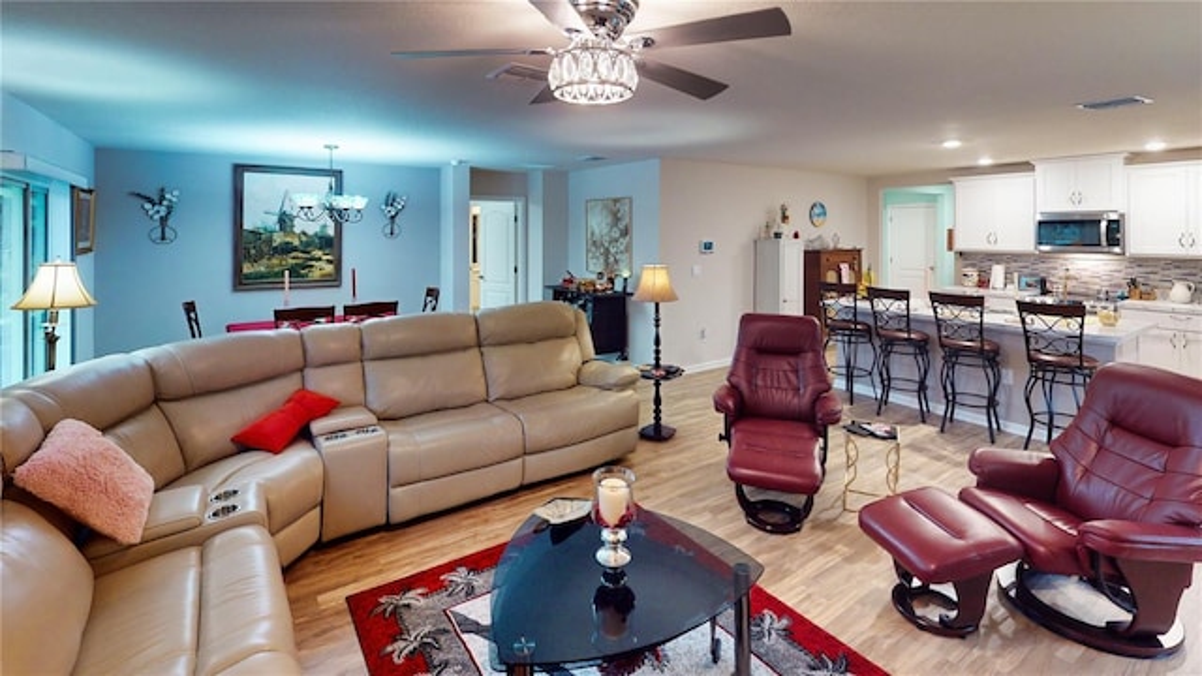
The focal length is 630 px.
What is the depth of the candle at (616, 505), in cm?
222.5
